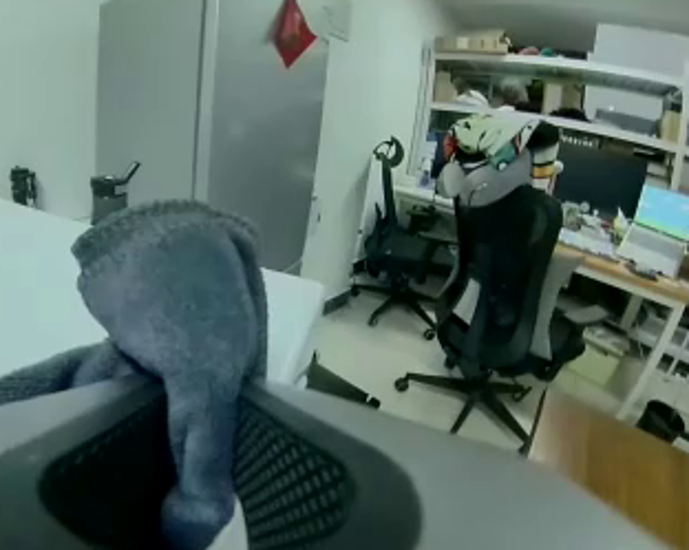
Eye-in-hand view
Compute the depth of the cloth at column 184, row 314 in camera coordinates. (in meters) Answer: 0.087
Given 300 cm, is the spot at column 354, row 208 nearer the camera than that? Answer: yes
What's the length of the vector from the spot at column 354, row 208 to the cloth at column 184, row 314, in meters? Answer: 1.994
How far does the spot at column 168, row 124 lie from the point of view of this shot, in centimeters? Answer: 64.1
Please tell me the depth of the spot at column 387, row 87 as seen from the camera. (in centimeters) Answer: 222.0
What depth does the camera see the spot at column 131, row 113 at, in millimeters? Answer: 685
